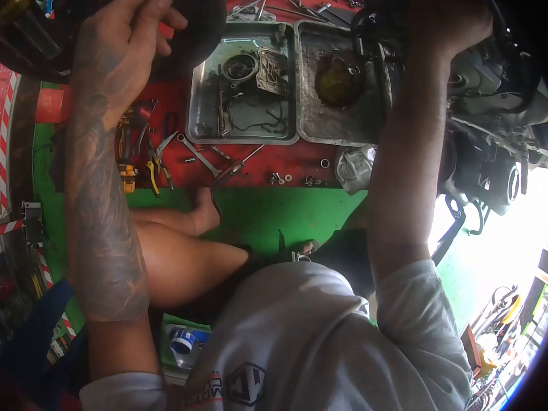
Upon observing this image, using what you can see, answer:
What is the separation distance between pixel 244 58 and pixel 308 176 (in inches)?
14.18

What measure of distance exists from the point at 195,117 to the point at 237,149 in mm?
145

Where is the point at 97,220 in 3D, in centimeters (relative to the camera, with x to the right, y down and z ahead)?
(-14.8, 1.3, 13.1)

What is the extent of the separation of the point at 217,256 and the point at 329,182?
0.366 metres

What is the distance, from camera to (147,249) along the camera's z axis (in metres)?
0.241

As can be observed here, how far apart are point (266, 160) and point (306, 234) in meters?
0.330

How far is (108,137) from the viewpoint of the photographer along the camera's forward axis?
120mm

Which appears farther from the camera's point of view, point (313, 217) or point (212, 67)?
point (313, 217)

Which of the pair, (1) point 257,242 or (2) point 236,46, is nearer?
(2) point 236,46

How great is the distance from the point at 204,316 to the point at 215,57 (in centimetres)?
65.7

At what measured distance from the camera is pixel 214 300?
0.336 metres

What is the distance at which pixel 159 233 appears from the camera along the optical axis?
0.907ft

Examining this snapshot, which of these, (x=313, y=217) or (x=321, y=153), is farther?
(x=313, y=217)

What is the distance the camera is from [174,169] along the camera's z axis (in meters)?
0.530

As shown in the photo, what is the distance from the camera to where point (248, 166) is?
55.0 centimetres

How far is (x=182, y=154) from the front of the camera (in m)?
0.526

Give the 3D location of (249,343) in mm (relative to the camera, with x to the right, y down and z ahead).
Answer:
(-23, 153, 196)

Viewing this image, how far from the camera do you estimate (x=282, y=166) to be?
1.843ft

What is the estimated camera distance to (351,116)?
53.5 centimetres

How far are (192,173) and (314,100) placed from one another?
39.4 cm

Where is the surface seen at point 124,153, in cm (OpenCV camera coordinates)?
(-40.2, -14.7, 45.5)
